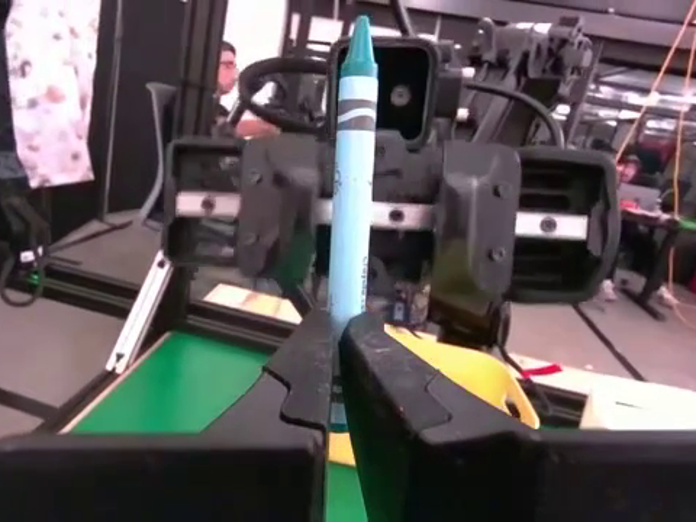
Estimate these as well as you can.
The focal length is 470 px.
Compare the depth of the point at (564, 270) and the teal crayon at (350, 160). Which is farther?
A. the point at (564, 270)
B. the teal crayon at (350, 160)
=> A.
Compare the depth of the point at (624, 84) and the point at (438, 83). Which is farther?
A. the point at (624, 84)
B. the point at (438, 83)
=> A.
Compare the depth of the point at (635, 55) and the point at (109, 174). Which is farther?
A. the point at (109, 174)
B. the point at (635, 55)
=> B.
Compare the depth of the point at (351, 183) and the point at (174, 387). Which is farther?
A. the point at (351, 183)
B. the point at (174, 387)
=> B.
Report the point-to-point distance between the teal crayon at (350, 160) and the point at (438, 83).
A. 4.8 inches
B. 3.0 inches
C. 7.8 inches
=> A.
